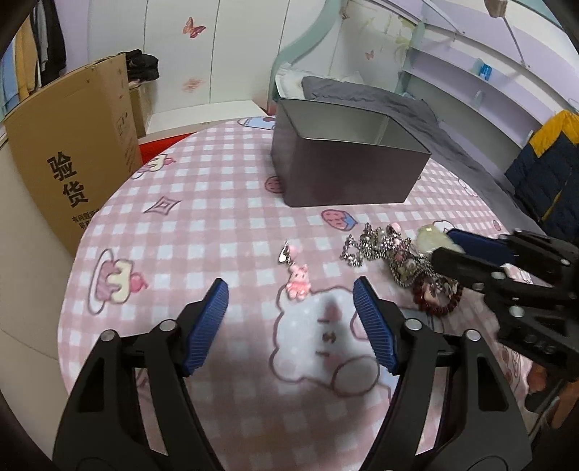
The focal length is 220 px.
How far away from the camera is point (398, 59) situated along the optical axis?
1319 mm

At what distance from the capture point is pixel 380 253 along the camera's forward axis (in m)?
0.175

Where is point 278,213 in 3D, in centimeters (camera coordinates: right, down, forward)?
(-1.0, -0.8, 18.8)

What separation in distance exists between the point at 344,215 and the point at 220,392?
6.70 inches

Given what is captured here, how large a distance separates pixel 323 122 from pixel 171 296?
22.5cm

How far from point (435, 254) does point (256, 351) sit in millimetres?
123

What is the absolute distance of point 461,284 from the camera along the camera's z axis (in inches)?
3.84

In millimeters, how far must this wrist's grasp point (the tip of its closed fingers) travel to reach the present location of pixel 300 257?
33

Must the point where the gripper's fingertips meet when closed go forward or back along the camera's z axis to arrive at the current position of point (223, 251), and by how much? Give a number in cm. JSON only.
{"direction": "forward", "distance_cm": 2.3}

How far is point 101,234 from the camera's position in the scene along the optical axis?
13.8 centimetres

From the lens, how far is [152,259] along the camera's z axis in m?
0.137

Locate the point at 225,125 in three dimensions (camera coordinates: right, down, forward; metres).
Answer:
(-0.091, -0.137, 0.283)

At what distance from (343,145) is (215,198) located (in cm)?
11.5

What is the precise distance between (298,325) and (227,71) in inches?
53.71

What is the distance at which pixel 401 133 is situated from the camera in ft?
0.727

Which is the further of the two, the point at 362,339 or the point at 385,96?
the point at 385,96

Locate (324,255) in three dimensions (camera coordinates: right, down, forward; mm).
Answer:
(25, 24, 166)

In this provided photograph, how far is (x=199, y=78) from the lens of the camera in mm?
1005

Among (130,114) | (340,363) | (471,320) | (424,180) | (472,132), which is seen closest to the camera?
(340,363)

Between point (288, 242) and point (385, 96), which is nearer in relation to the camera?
point (288, 242)

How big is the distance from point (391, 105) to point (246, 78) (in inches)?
35.49

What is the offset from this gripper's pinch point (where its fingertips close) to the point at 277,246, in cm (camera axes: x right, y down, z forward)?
(-1.0, -1.8, 3.4)

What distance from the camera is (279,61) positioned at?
1091 mm

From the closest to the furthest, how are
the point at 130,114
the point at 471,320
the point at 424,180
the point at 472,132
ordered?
the point at 471,320, the point at 424,180, the point at 130,114, the point at 472,132

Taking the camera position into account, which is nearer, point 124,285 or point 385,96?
point 124,285

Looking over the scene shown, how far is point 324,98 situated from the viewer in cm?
102.5

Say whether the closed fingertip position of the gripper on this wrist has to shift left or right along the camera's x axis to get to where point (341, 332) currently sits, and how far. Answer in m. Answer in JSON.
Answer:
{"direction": "right", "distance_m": 0.032}
